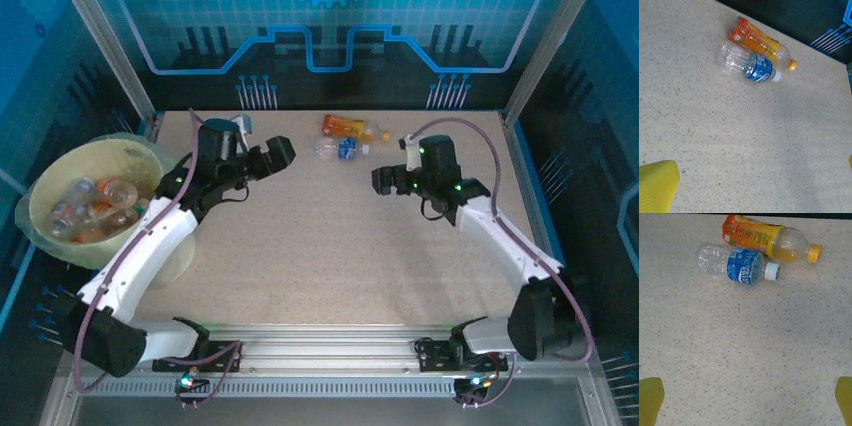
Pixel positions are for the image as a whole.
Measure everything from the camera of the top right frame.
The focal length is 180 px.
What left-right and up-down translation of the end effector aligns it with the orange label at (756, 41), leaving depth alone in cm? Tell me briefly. About 3.1 cm to the left and 0.3 cm up.
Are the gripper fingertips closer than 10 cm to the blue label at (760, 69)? No.
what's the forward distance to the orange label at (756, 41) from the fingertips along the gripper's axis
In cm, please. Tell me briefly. Looks like 40.4 cm.
